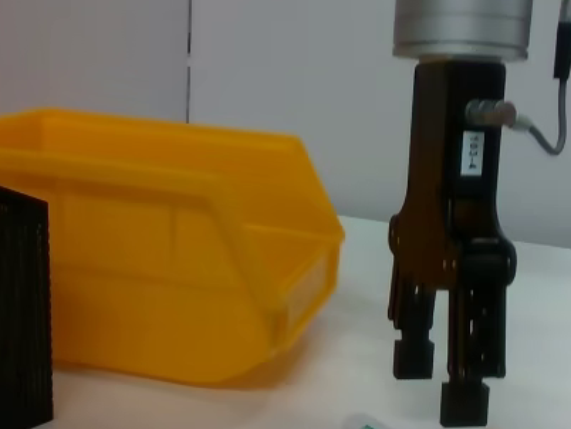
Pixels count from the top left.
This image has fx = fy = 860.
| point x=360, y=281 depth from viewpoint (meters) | 0.648 |
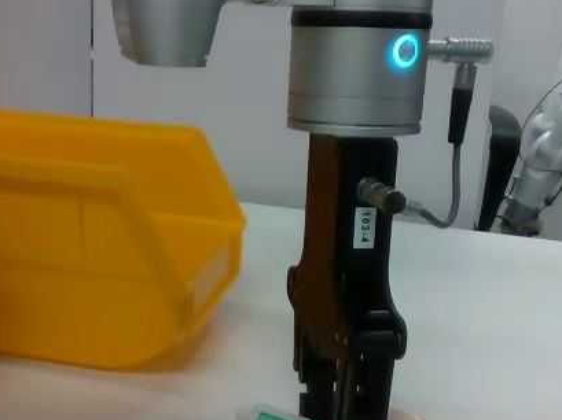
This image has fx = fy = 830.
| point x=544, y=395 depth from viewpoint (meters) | 0.477 |
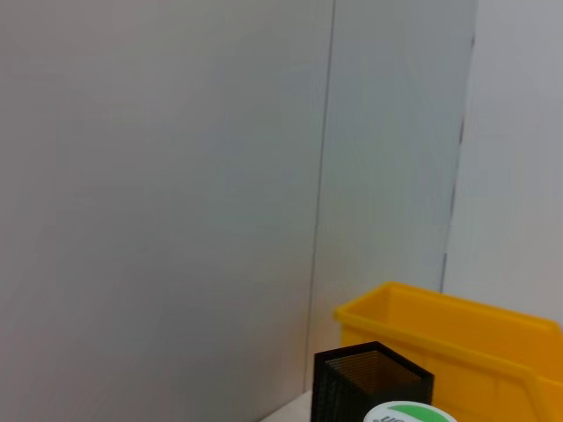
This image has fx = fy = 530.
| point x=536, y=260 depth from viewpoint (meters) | 0.835 |
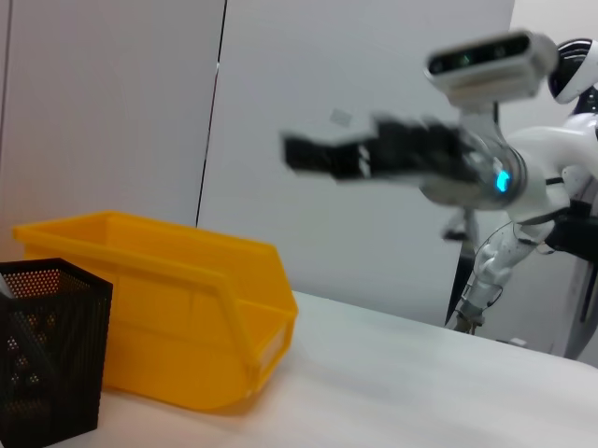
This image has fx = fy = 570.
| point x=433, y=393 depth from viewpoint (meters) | 0.570 |
